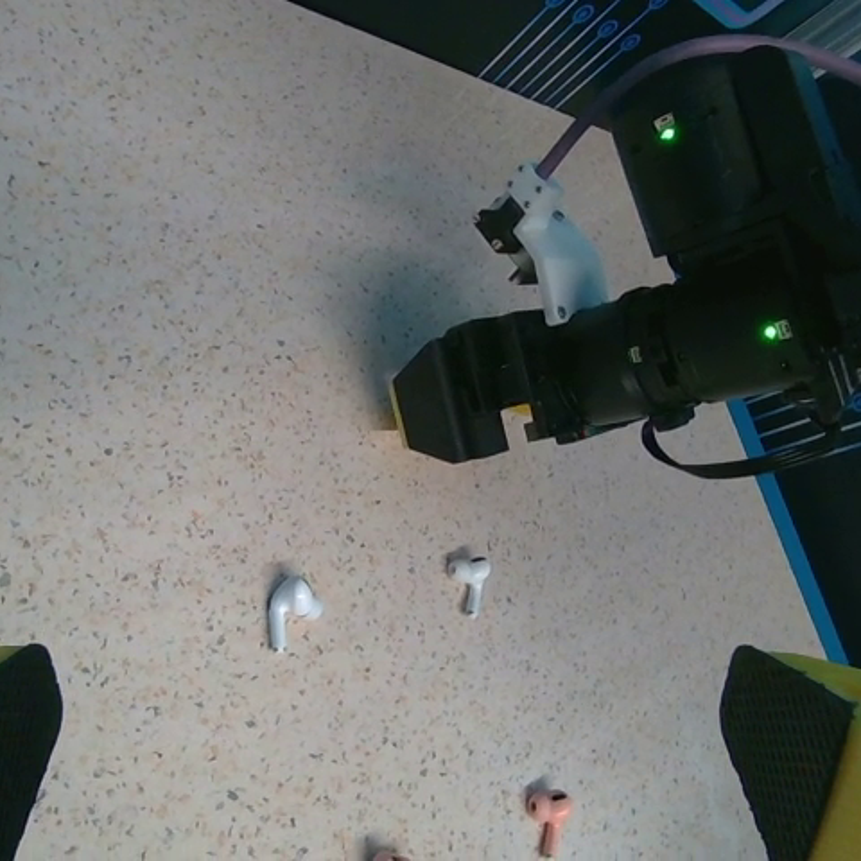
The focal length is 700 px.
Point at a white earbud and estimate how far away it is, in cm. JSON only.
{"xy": [295, 596], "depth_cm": 30.1}
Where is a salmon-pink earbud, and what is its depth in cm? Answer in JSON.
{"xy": [549, 808], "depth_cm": 34.9}
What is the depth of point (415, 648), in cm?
34.6
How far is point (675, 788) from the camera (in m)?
0.430
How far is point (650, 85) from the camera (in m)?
0.261
